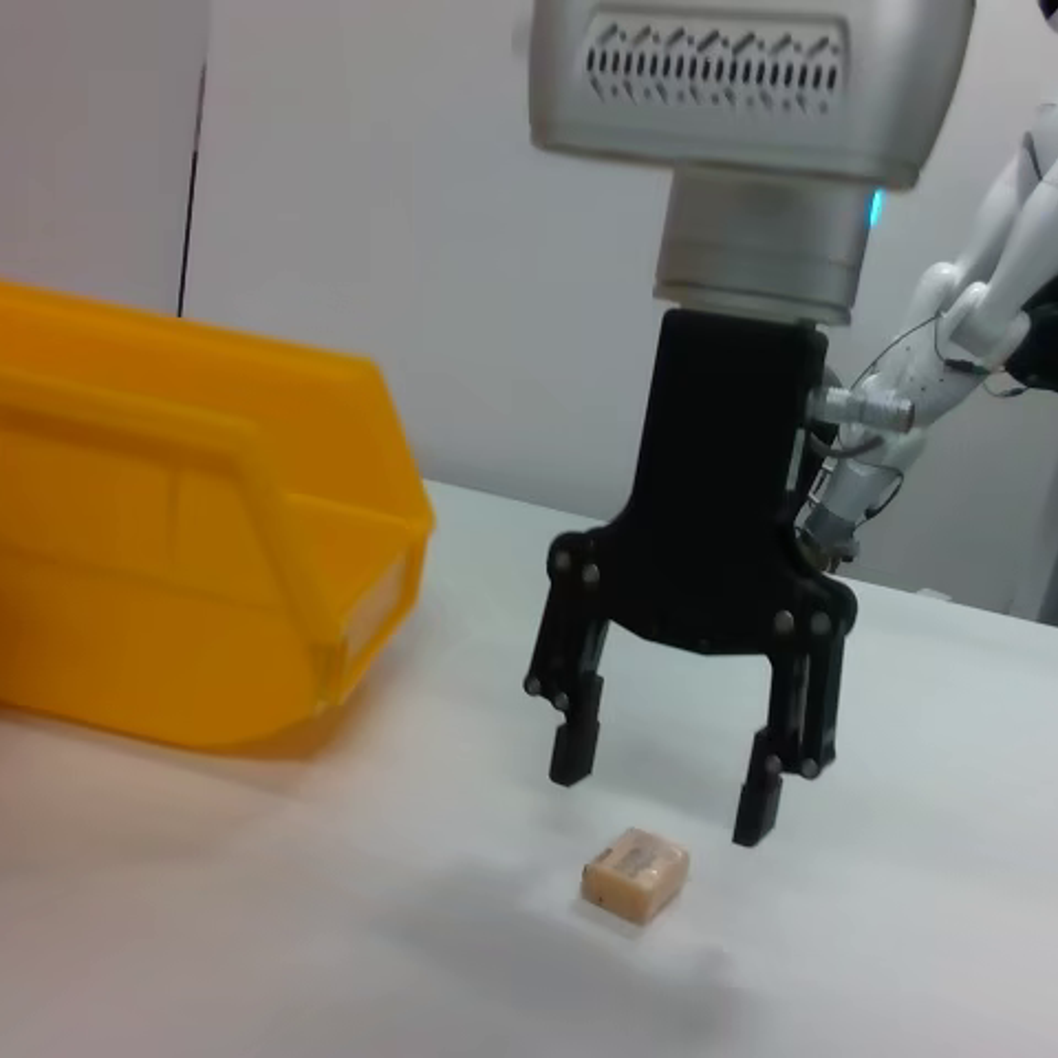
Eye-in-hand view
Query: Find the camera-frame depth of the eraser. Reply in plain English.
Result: It's roughly 40.5 cm from the lens.
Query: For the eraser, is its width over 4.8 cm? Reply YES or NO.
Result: NO
